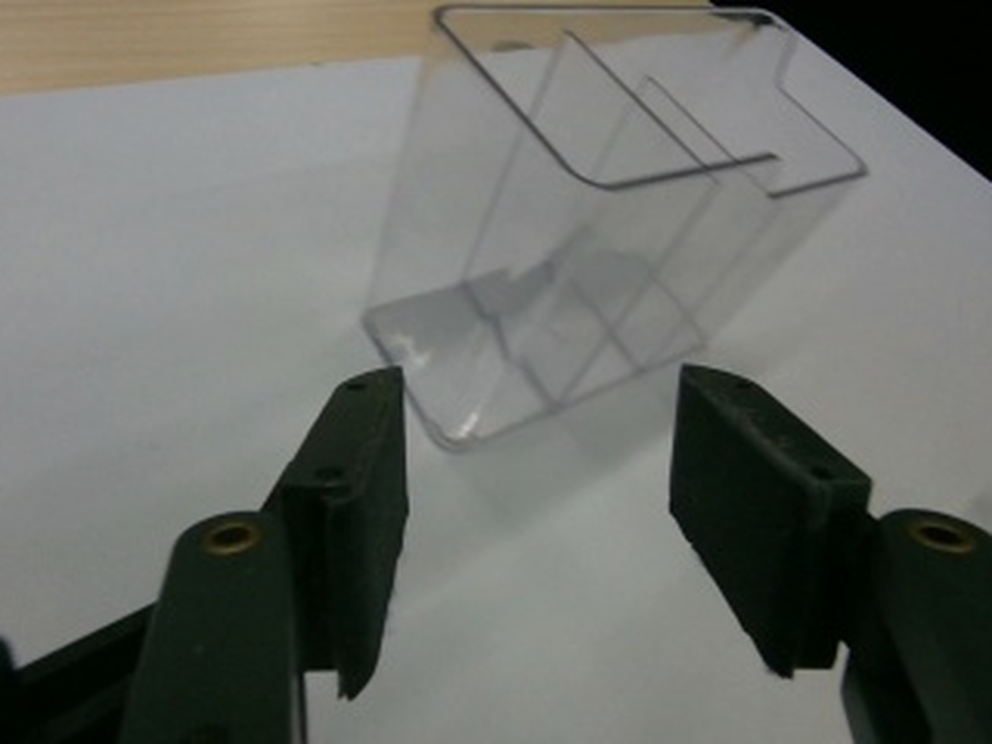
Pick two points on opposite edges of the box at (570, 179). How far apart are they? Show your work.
Physical span ≈ 15.5 cm
Edges: (371, 298), (791, 47)
Span in the image = √((791 - 371)² + (298 - 47)²) = 489 px
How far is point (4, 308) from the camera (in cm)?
18.5
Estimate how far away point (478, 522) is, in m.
0.190
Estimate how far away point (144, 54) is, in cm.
30.0
